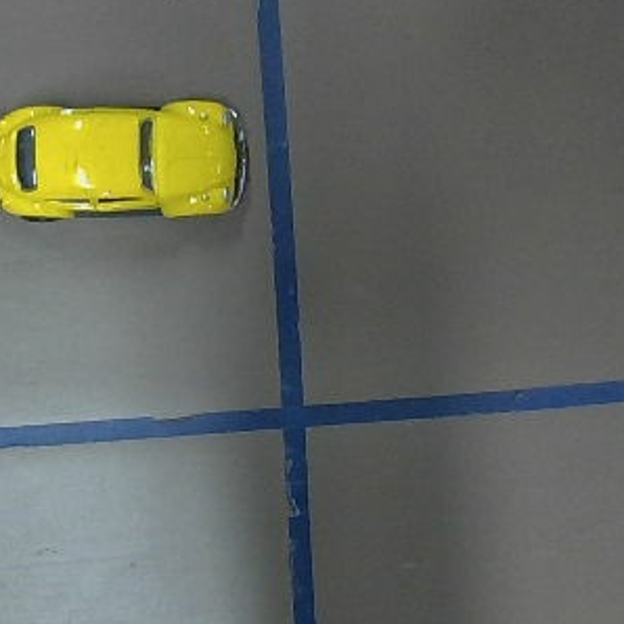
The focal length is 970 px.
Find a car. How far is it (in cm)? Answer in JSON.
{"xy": [59, 162], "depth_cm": 39.9}
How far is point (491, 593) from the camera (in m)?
0.46
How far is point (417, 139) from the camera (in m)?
0.43
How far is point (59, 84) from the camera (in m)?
0.43
